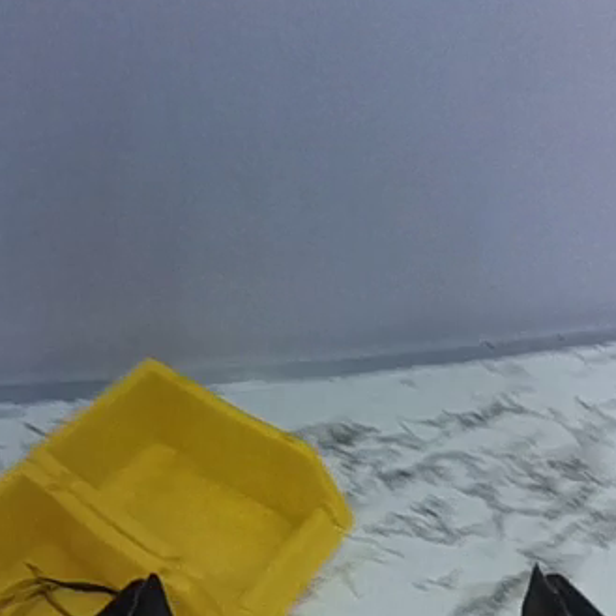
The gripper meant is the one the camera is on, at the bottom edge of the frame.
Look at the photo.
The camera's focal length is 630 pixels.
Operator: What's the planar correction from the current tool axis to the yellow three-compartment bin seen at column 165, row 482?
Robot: Move the gripper 13.1 cm left and 22.7 cm down.
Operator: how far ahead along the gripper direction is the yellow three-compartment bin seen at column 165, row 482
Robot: About 27.5 cm along the axis.
